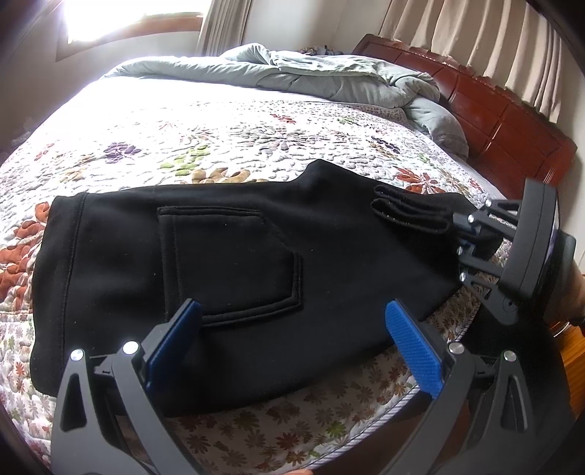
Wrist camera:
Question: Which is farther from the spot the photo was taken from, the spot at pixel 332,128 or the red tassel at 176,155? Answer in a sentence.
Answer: There isn't a red tassel in this view.

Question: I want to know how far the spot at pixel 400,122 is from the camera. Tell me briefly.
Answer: 85.3 centimetres from the camera.

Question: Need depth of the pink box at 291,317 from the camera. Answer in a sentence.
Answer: This photo doesn't show any pink box.

